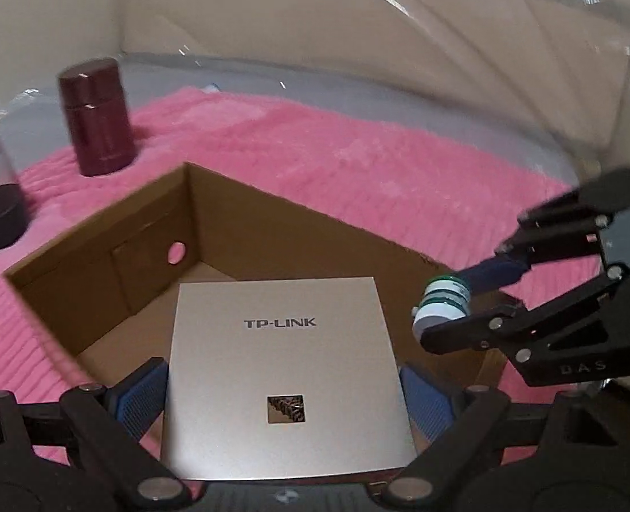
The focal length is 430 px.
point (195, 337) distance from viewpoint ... 15 cm
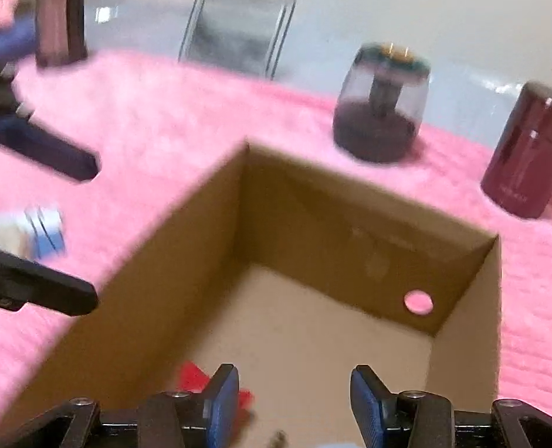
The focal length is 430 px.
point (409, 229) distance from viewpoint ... 33 cm
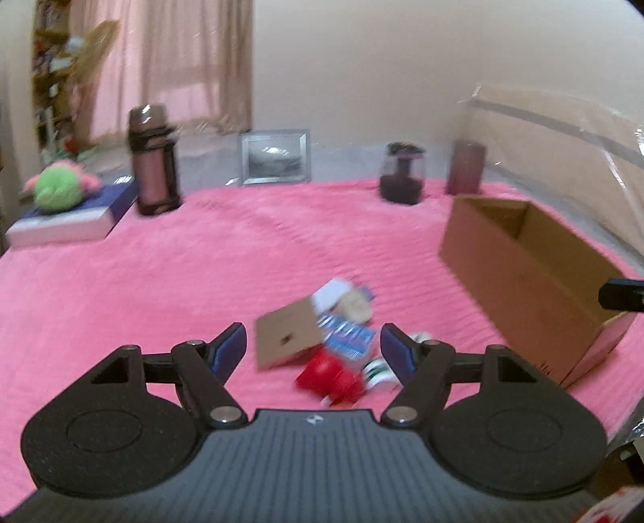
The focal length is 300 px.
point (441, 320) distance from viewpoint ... 40 cm
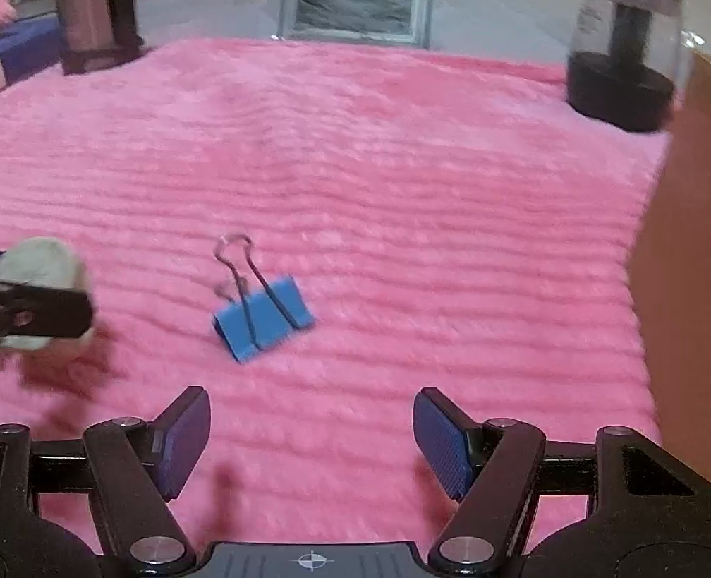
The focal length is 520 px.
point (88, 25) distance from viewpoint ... 58 cm
